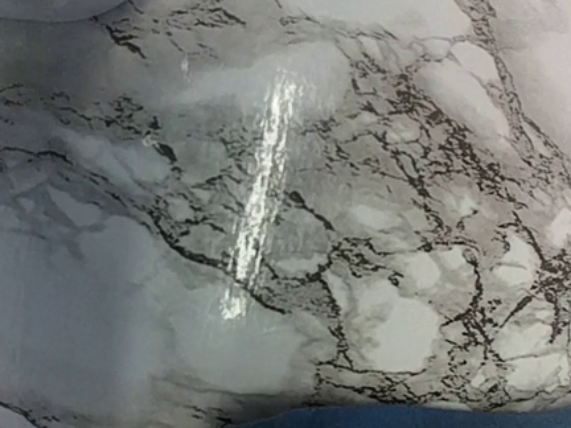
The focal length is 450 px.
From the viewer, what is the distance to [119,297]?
9.4cm

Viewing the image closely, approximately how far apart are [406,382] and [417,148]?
0.208 feet

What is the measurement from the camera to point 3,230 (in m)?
0.087

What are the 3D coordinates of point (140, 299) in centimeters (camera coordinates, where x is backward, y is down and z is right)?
(-9.6, 1.9, -3.3)

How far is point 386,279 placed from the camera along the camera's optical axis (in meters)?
0.111

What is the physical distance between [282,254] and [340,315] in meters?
0.022

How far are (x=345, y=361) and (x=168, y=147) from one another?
68 millimetres

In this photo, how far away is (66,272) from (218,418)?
0.165 feet

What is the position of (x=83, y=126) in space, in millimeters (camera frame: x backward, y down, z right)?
(-91, -20, -45)

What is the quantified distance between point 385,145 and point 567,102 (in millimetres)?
77

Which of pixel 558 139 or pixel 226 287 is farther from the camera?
pixel 558 139

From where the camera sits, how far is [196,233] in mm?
99

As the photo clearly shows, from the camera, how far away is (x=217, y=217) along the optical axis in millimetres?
100

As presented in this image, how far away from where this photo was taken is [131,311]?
95mm

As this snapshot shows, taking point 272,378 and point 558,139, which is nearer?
point 272,378

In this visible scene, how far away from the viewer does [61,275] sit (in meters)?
0.091

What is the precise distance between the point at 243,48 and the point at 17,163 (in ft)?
0.192

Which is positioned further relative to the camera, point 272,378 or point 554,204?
point 554,204

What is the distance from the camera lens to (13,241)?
0.088 meters

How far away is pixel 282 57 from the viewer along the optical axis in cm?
10.3

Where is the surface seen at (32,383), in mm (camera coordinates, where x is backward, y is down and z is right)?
(-89, 40, -60)
